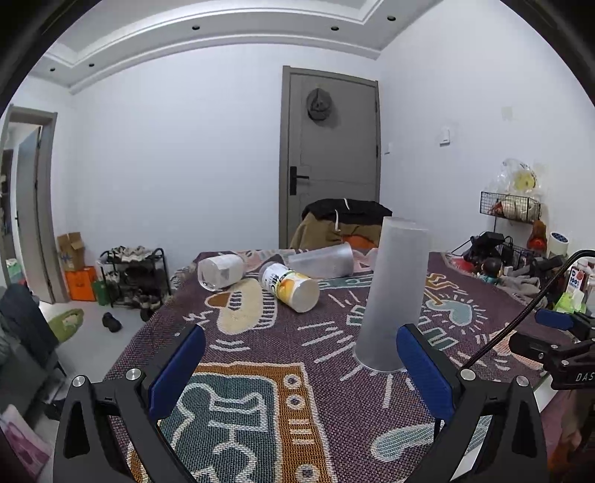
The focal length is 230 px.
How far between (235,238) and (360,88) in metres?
1.75

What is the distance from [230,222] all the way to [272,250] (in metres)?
1.28

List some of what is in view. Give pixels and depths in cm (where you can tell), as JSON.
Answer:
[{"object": "tall frosted plastic cup", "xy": [393, 293], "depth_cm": 23.2}, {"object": "patterned tablecloth", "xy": [260, 372], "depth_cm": 24.9}, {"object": "yellow-labelled bottle", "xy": [291, 285], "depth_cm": 38.4}, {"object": "clear jar", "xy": [220, 272]}, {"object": "wire rack", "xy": [513, 208]}]

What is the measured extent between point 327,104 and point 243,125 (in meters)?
0.69

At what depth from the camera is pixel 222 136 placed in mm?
1567

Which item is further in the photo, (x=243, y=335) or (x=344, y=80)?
(x=344, y=80)

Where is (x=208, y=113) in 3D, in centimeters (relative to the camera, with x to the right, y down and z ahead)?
(-73.5, -117.5, 148.0)

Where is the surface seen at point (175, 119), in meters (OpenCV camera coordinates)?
(-1.022, -1.143, 1.435)

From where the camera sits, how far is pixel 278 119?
1.60 meters

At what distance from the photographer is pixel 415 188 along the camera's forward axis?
1.39 m

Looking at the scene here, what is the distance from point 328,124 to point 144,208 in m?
1.72

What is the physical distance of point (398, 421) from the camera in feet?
0.57

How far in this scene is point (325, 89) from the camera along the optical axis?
156.6 centimetres

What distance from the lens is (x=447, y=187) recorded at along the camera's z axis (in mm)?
1081

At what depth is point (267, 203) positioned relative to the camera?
5.901 feet

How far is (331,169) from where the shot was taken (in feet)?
5.90

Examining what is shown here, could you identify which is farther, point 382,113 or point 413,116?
point 382,113

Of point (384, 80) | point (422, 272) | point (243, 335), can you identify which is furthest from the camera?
point (384, 80)
